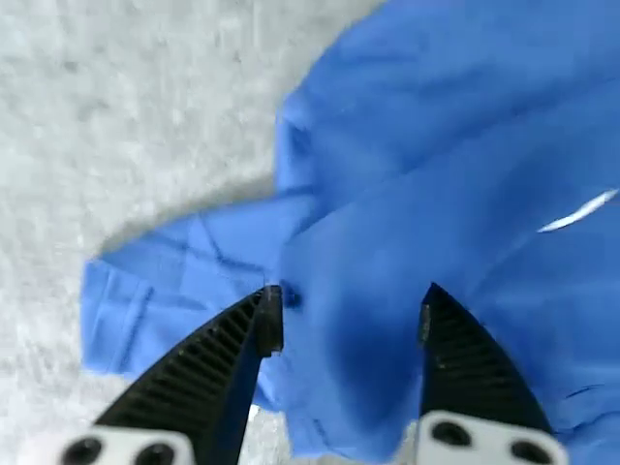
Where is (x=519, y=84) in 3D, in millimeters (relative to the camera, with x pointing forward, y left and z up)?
(128, -64, 41)

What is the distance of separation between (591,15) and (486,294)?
3.56 inches

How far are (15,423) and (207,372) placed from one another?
0.619 feet

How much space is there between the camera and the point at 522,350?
6.73 inches

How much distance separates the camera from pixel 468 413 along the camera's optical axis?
3.13 inches

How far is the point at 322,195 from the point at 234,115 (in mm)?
37

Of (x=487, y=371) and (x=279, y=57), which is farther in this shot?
(x=279, y=57)

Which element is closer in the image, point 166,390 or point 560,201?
point 166,390

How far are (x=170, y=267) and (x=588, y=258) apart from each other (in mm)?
146

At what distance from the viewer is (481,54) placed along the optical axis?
4.95 inches

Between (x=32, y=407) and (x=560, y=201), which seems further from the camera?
(x=32, y=407)

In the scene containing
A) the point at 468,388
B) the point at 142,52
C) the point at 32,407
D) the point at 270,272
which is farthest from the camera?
the point at 32,407

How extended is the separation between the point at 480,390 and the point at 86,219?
137mm

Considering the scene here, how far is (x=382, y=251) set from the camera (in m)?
0.143

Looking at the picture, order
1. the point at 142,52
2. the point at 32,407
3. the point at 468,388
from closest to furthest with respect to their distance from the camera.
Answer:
1. the point at 468,388
2. the point at 142,52
3. the point at 32,407

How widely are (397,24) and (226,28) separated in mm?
48

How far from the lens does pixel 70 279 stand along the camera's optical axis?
171 mm

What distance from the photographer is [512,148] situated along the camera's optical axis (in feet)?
0.438

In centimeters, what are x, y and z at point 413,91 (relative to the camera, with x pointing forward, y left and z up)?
(13.1, -3.4, 4.0)

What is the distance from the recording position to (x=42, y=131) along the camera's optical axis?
0.465ft

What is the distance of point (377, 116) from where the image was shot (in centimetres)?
13.4

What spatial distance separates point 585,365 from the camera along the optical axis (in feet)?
0.551

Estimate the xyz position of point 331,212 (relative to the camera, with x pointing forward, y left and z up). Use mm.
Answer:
(142, -11, 5)
